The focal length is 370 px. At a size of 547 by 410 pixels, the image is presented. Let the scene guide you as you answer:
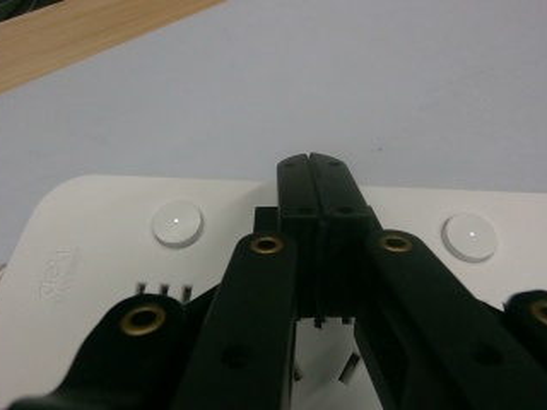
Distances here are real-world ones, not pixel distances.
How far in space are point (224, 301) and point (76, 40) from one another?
24.8cm

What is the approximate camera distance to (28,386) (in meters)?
0.089

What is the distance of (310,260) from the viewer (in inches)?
3.19

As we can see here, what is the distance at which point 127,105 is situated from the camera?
0.182 metres

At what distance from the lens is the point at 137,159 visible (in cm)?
16.6

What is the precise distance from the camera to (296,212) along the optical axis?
0.264ft

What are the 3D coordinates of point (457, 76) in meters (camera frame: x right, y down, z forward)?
(0.094, -0.066, 0.187)

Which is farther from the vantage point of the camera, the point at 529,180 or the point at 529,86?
the point at 529,86

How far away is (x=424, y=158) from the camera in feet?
0.530

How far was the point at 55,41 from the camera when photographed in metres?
0.240

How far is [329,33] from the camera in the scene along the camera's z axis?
0.206m

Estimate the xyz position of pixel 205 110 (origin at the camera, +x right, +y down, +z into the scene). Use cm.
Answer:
(-3.2, -4.6, 17.9)

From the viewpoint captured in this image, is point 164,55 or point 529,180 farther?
point 164,55

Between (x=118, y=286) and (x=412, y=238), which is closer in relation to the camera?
(x=412, y=238)

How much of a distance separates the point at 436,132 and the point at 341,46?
0.072m

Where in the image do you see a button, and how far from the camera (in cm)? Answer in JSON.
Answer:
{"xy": [178, 222], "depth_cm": 10.9}

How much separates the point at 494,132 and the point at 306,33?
11.1cm
